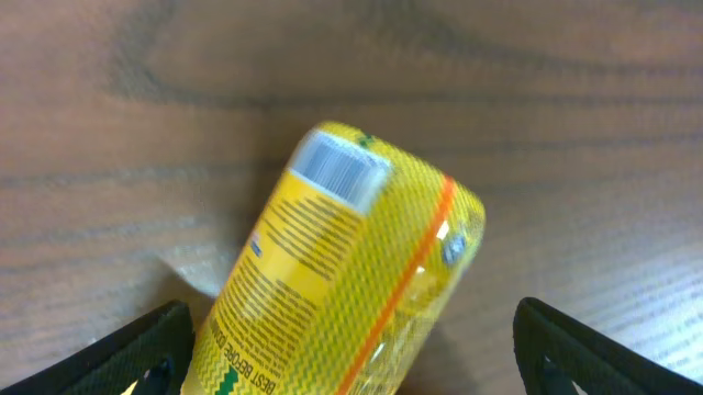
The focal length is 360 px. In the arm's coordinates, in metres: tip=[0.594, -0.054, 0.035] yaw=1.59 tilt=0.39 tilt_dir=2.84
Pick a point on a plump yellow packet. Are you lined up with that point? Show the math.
Plump yellow packet: at (352, 252)
Where the gripper would land: (347, 326)
Error right in the picture ≈ -0.001 m
Error up in the picture ≈ 0.023 m
Picture right, in the arm's axes = (cos(yaw), sin(yaw)) = (cos(1.59), sin(1.59)) = (-0.019, 1.000)
Picture up, in the arm's axes = (-sin(yaw), cos(yaw)) = (-1.000, -0.019)
Move = error right × picture right + error up × picture up = -0.001 × (-0.019, 1.000) + 0.023 × (-1.000, -0.019) = (-0.023, -0.001) m
New position = tip + move = (0.594, -0.054) + (-0.023, -0.001) = (0.571, -0.055) m
Length of the move = √((-0.023)² + (-0.001)²) = 0.023 m
Lined up (within 0.02 m)? 0.023 ≥ 0.02, so no
